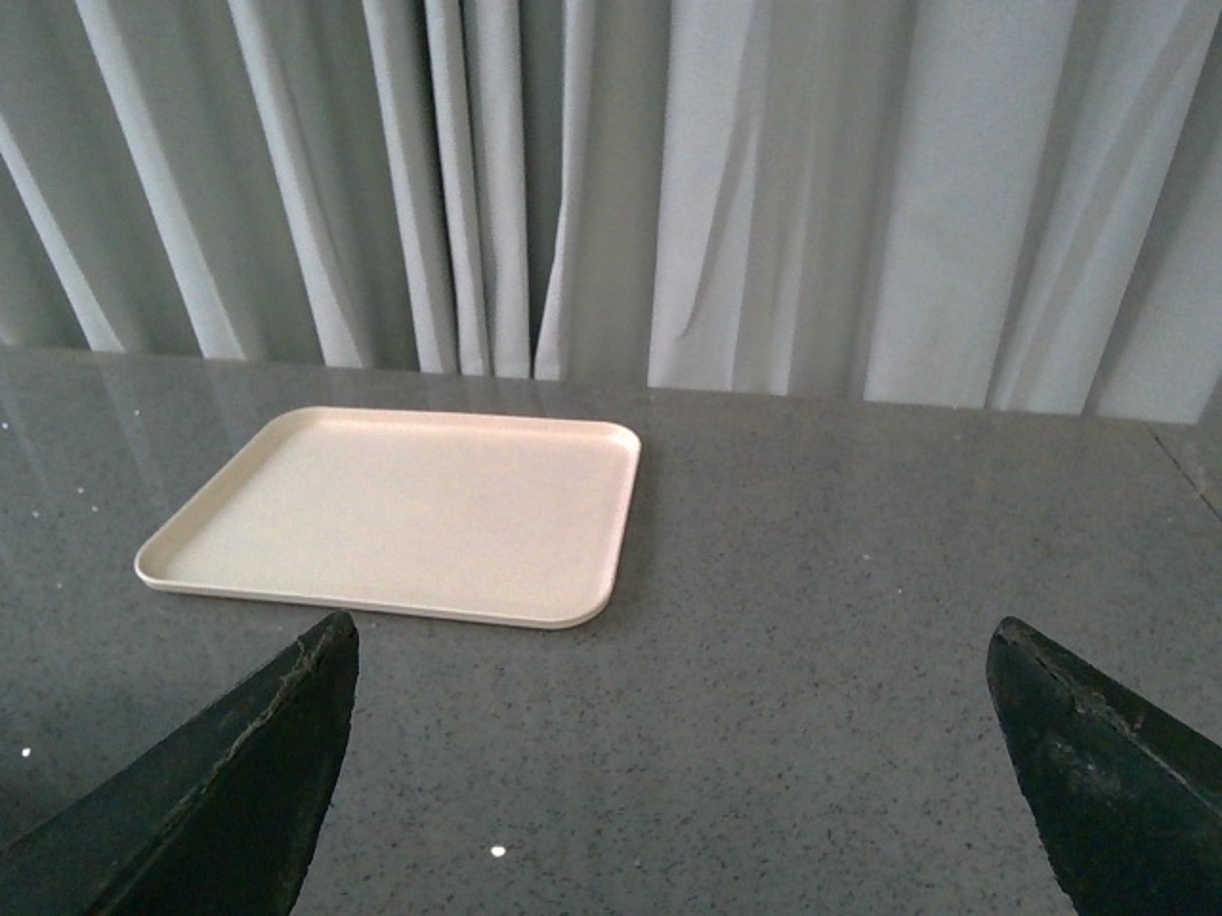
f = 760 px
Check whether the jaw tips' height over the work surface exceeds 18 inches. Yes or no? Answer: No.
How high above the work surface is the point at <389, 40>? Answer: About 11.3 inches.
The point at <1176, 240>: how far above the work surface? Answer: About 6.1 inches.
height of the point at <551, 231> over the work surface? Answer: About 5.6 inches.
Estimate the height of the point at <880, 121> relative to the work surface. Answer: About 9.1 inches.
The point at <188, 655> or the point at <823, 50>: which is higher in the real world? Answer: The point at <823, 50>.
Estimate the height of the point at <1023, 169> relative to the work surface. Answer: About 8.1 inches.
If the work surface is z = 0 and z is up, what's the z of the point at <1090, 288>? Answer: About 4.8 inches.
